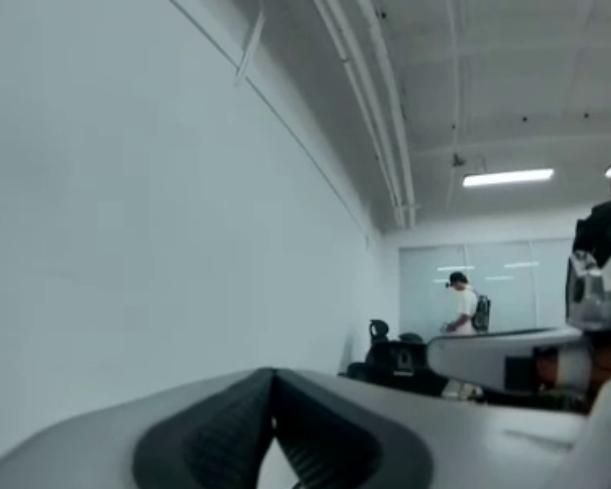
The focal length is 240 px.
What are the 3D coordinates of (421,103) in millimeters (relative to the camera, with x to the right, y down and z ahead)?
(1486, -1736, 2767)

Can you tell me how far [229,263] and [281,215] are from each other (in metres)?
0.453

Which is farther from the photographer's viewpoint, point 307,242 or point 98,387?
point 307,242

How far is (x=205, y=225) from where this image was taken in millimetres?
750

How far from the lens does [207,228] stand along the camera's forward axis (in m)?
0.757

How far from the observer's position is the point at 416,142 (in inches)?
134.78

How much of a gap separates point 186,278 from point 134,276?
0.547 ft

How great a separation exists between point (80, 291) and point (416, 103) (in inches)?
140.65

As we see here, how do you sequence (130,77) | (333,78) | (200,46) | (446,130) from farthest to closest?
(446,130) > (333,78) > (200,46) > (130,77)

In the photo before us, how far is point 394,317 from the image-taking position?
3.864m

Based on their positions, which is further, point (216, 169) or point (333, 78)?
point (333, 78)

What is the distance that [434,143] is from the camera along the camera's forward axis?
11.049 ft

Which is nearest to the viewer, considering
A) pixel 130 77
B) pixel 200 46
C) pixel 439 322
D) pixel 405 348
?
pixel 130 77

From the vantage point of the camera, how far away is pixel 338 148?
7.413 ft

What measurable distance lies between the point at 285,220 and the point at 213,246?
1.704 feet

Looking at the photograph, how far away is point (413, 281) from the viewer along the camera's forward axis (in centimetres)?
396.3

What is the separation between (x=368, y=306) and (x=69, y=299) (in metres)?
2.914

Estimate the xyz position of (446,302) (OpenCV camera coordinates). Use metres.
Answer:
(2.254, 0.906, 3.705)

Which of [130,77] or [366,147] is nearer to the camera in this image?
[130,77]

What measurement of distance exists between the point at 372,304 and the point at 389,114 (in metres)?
2.241

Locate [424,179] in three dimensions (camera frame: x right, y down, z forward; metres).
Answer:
(2.150, -1.152, 4.244)

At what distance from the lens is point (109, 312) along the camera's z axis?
0.444 meters

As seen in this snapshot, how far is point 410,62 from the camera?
2.216 metres
